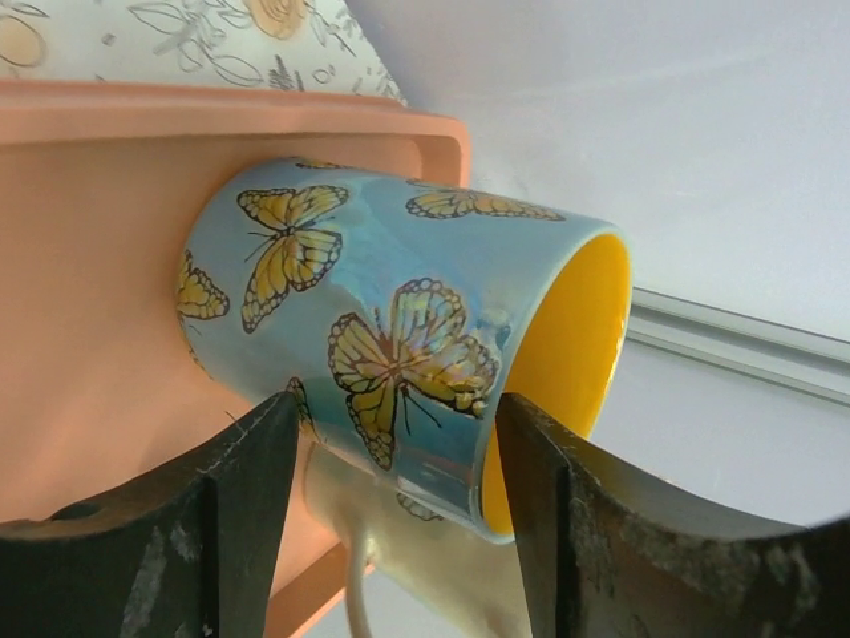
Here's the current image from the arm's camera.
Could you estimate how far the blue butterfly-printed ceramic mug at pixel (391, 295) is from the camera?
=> About 0.138 m
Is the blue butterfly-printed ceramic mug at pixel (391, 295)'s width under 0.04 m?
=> No
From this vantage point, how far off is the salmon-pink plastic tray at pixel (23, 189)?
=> About 0.140 m
